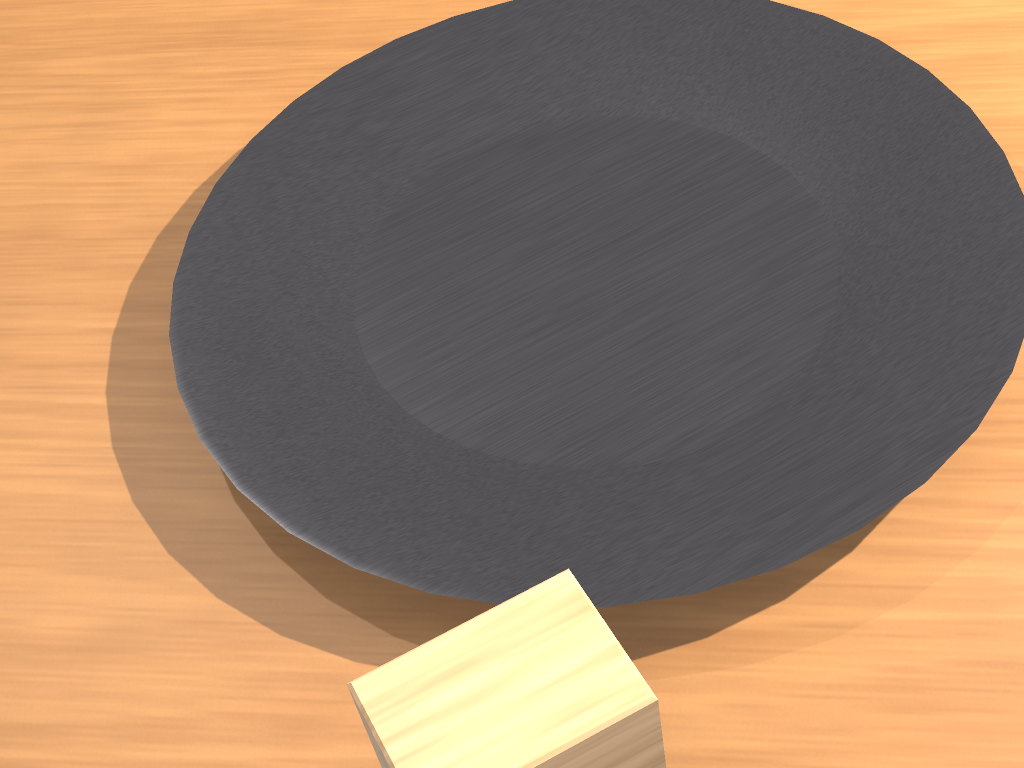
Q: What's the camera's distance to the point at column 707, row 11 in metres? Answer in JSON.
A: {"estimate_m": 0.547}
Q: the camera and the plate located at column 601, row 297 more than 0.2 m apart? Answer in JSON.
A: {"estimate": true}
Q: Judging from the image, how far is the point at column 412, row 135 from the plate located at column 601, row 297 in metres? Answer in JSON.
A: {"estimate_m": 0.102}
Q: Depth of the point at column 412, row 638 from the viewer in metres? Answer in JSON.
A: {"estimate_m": 0.413}
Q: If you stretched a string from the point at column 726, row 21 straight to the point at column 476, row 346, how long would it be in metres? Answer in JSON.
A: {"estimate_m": 0.160}
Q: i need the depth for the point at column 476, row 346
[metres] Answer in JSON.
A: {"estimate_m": 0.474}
